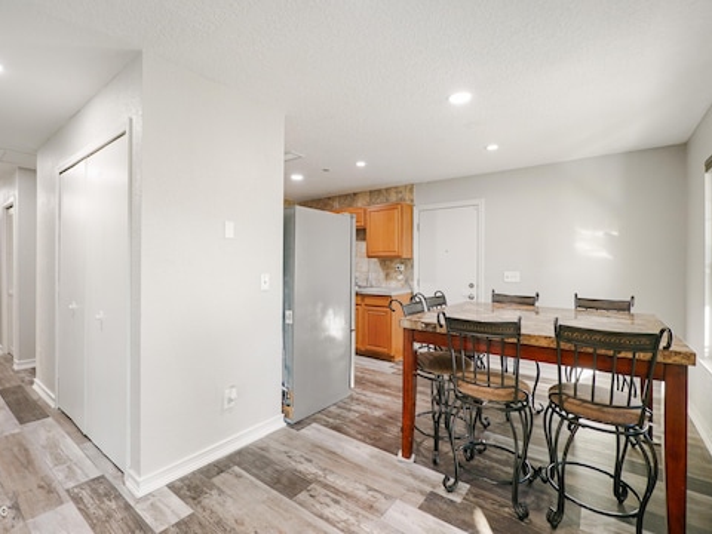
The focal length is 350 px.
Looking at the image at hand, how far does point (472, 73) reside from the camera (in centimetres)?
213

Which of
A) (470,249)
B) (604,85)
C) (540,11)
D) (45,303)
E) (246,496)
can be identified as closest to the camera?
(540,11)

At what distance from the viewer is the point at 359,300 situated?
4989 millimetres

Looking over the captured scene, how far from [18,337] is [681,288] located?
7.25 m

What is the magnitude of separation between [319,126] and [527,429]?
2.67 meters

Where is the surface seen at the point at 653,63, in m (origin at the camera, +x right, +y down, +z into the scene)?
(1.69, -1.16, 2.03)

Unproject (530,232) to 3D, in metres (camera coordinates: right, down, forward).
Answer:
(2.08, -0.42, 4.22)

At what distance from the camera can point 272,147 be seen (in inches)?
102

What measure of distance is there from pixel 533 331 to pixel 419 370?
0.79 metres

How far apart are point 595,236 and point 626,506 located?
110 inches

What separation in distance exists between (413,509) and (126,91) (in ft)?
9.34

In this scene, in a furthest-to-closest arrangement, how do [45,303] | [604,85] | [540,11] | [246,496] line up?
[45,303] → [604,85] → [246,496] → [540,11]

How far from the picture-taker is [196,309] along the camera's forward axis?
2.12 m

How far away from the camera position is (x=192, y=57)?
1.93 m

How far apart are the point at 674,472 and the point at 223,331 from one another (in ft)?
8.02

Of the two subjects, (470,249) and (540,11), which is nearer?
(540,11)

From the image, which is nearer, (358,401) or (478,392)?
(478,392)

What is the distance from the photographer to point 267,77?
216 centimetres

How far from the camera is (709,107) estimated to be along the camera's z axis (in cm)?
264

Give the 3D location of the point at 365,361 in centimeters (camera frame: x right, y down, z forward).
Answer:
(12, 128, 471)

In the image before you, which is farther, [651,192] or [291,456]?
[651,192]

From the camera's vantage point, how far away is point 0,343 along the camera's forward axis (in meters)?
4.74

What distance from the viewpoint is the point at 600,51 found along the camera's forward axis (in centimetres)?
191
